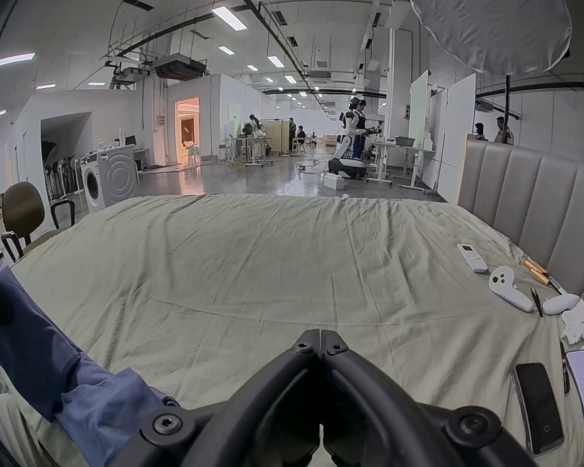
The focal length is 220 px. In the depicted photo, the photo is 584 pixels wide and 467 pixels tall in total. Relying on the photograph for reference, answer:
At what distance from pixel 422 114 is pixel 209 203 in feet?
12.769

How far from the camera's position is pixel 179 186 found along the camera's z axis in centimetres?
403.4

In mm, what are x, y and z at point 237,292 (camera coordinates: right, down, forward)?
(-106, 112, 413)

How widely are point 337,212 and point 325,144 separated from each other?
21.113 ft

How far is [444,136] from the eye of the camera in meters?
2.593

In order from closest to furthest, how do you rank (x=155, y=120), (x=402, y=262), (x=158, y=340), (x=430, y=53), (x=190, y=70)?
(x=158, y=340) → (x=402, y=262) → (x=430, y=53) → (x=190, y=70) → (x=155, y=120)

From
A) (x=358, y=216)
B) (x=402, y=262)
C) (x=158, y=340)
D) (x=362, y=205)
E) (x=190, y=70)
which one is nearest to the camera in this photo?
(x=158, y=340)

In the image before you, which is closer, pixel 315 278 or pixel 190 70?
pixel 315 278

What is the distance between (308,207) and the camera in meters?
0.875

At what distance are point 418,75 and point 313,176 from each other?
4.120 meters

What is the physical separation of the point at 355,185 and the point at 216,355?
3.590m

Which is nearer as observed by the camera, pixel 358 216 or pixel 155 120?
pixel 358 216

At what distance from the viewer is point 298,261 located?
513 mm

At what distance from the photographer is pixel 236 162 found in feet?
19.186

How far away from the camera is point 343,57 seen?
19.296ft

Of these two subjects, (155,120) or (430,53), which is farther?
(155,120)

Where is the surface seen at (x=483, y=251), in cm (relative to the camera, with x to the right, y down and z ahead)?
(56.9, 5.4, 49.6)

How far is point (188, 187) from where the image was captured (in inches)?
154.42

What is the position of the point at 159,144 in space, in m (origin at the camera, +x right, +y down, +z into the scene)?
(-4.629, -3.001, 6.483)

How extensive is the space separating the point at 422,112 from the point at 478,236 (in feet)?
11.943

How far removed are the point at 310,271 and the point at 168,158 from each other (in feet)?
27.242

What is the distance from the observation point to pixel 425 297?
14.45 inches

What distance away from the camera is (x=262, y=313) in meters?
0.362
